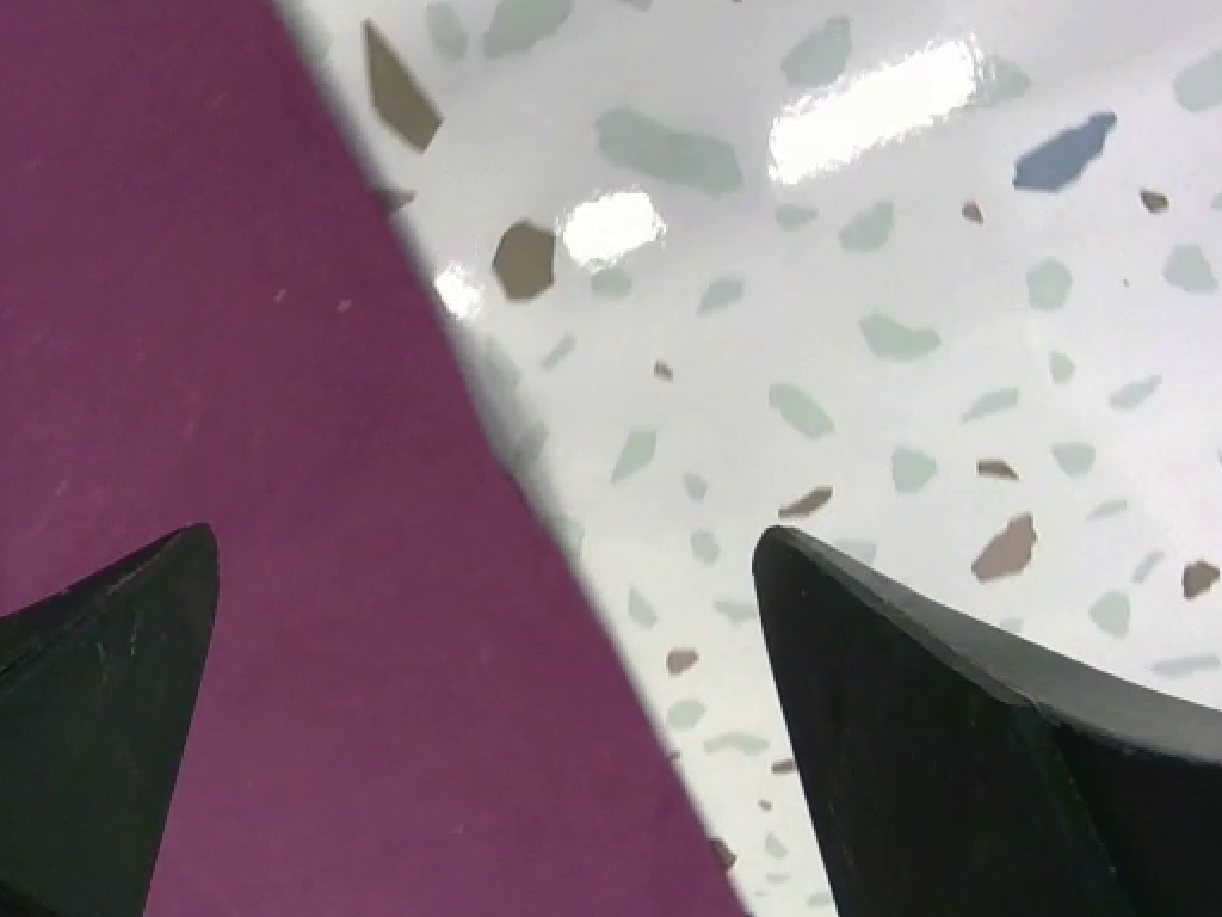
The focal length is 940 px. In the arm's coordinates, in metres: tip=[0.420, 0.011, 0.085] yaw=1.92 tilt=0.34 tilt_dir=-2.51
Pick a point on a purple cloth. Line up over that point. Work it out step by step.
Purple cloth: pixel (63, 285)
Going straight down, the gripper lands at: (523, 328)
Error right in the picture ≈ -0.111 m
Error up in the picture ≈ 0.007 m
Picture right, in the arm's axes = (cos(yaw), sin(yaw)) = (cos(1.92), sin(1.92)) = (-0.342, 0.940)
Picture up, in the arm's axes = (-sin(yaw), cos(yaw)) = (-0.940, -0.342)
Move = error right * picture right + error up * picture up = -0.111 * (-0.342, 0.940) + 0.007 * (-0.940, -0.342) = (0.031, -0.107) m
Target = tip + move = (0.420, 0.011) + (0.031, -0.107) = (0.451, -0.096) m
Length of the move = sqrt(0.031^2 + (-0.107)^2) = 0.111 m
Lined up already (within 0.02 m)? 0.111 >= 0.02, so no
